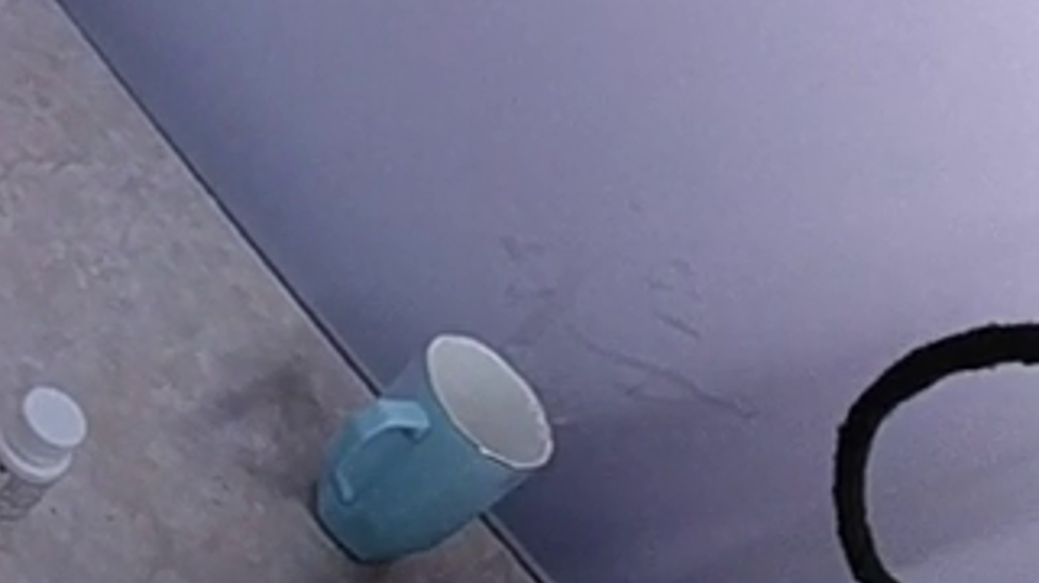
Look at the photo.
Which edge of the photo, left or right, is the small white bottle at <17, 458> nearer to?
a: right b: left
Answer: b
For someone behind the camera facing the same way, is the small white bottle at <17, 458> on their left-hand side?
a: no b: yes
Answer: b
